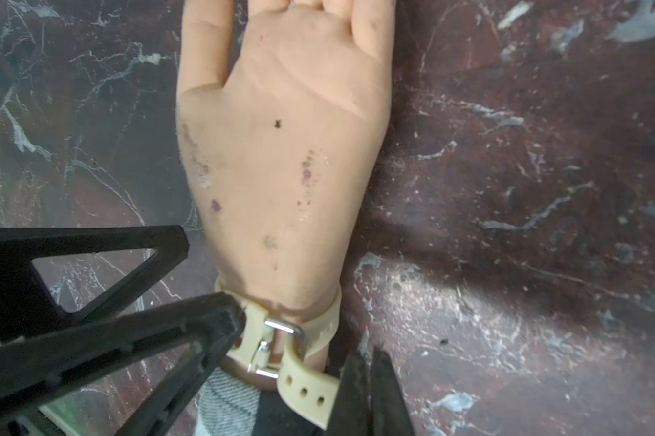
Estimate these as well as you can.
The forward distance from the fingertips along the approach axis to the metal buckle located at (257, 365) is 1.3 centimetres.
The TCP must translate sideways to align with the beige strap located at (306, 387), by 1.9 centimetres to the left.
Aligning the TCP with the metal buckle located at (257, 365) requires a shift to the left.
